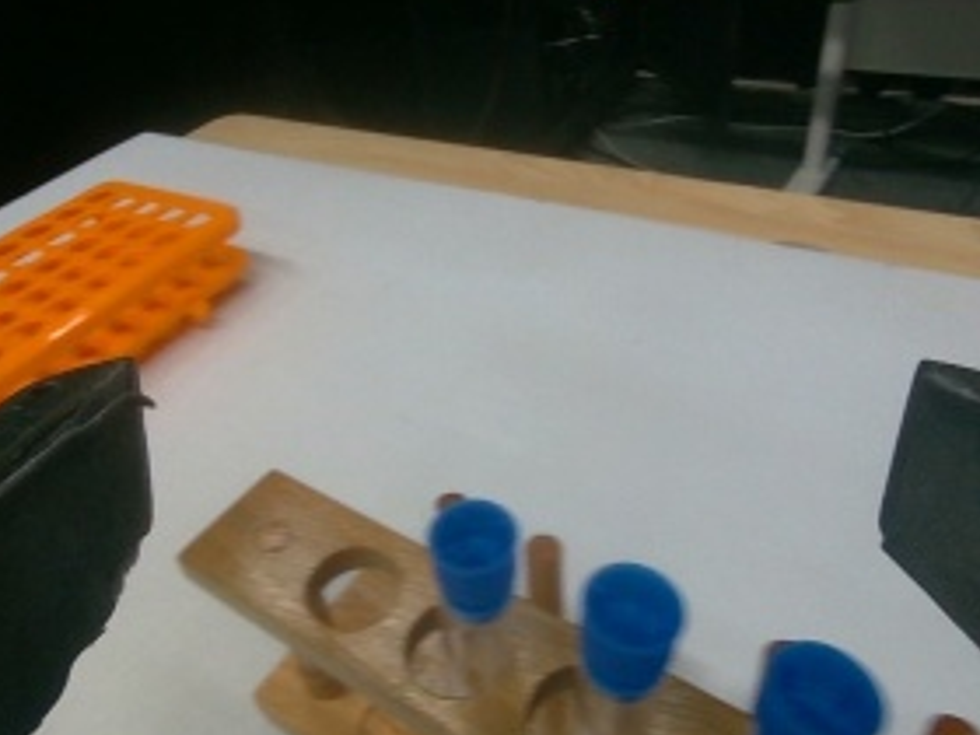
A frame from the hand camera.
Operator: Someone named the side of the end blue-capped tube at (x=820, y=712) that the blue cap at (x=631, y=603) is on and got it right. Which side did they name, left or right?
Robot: left
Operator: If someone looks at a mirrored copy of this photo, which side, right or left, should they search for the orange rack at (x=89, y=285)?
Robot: right
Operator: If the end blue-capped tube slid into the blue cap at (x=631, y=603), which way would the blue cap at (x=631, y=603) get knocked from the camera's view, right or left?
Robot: left
